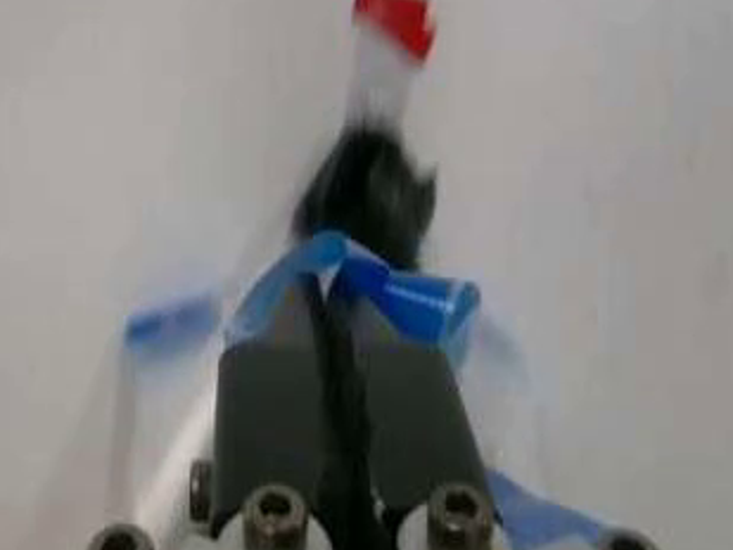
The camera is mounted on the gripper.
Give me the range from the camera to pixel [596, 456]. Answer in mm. 636
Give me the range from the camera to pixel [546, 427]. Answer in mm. 610
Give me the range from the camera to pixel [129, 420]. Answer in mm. 463
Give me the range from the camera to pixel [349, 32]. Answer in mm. 489
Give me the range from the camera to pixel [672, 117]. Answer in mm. 611
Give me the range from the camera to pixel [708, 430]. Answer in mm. 685
